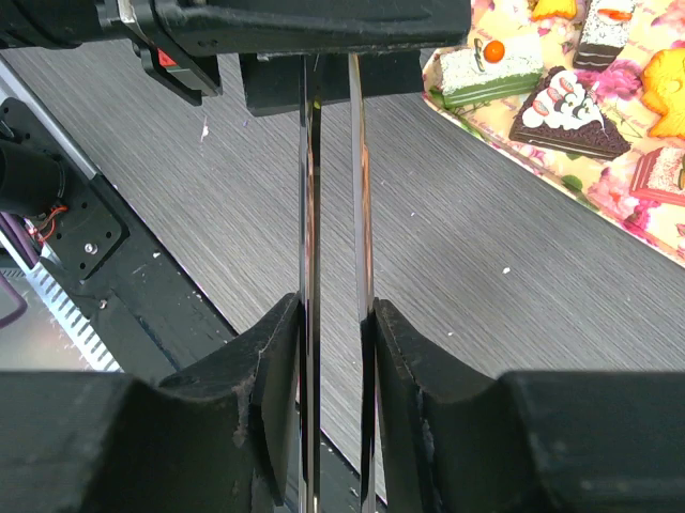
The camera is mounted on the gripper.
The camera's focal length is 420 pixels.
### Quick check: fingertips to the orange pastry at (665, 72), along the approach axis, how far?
That'd be 18.0cm.

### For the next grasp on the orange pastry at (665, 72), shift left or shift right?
Looks like right.

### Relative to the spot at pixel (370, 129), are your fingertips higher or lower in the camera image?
In the camera image, the fingertips appear lower than the spot at pixel (370, 129).

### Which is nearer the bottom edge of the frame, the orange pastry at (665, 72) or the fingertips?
The fingertips are closer to the bottom edge than the orange pastry at (665, 72).

